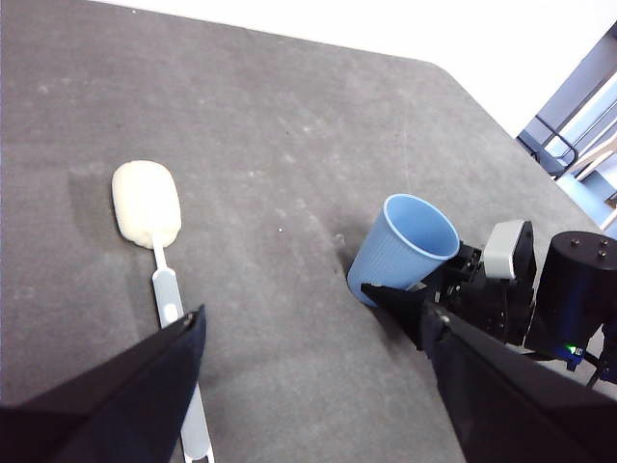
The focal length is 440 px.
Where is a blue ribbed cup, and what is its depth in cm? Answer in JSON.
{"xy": [384, 260], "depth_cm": 41.5}
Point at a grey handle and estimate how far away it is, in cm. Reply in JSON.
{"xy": [196, 438], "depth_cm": 31.4}
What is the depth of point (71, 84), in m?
0.507
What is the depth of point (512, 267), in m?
0.339
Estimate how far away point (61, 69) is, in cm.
51.7
